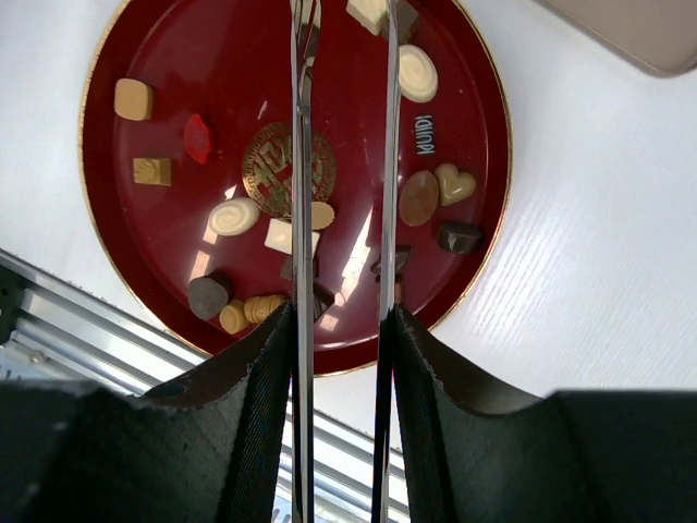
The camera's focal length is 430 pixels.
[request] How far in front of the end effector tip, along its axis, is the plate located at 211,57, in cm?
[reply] 22.0 cm from the fingertips.
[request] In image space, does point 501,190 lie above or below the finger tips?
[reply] In the shot, point 501,190 is above the finger tips.
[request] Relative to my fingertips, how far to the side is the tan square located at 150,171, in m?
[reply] That's 0.143 m left.
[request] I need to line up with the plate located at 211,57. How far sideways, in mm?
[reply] 96 mm left, approximately.
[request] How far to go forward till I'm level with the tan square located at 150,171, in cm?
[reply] Roughly 16.5 cm ahead of the tips.
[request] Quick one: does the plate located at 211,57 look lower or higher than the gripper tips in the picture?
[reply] In the picture, the plate located at 211,57 appears higher than the gripper tips.
